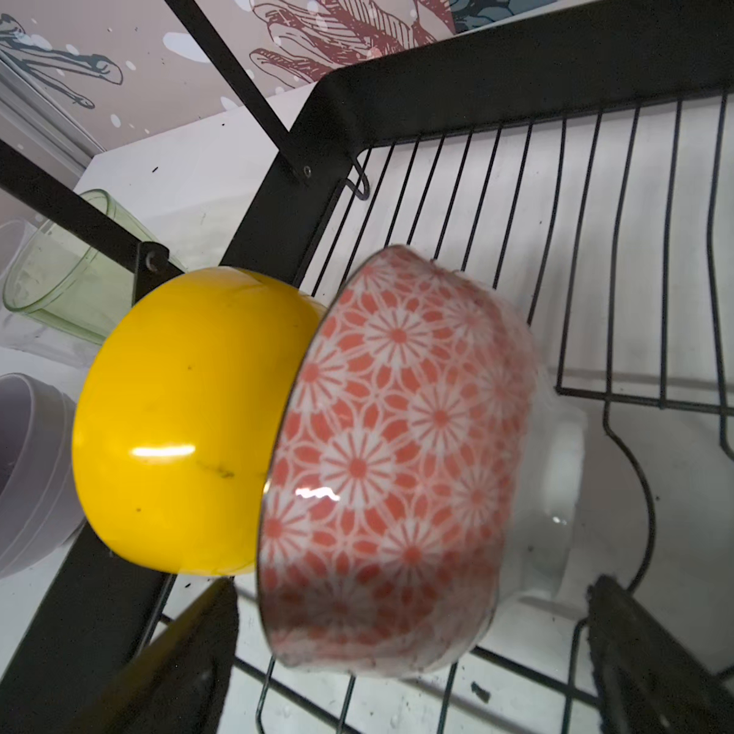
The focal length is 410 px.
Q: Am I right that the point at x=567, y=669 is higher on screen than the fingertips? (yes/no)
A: no
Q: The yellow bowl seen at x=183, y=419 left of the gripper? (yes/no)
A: yes
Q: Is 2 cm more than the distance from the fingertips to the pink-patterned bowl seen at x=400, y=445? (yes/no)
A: no
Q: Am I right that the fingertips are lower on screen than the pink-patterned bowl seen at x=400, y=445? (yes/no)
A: yes
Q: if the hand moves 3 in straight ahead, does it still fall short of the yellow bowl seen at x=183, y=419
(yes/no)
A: no
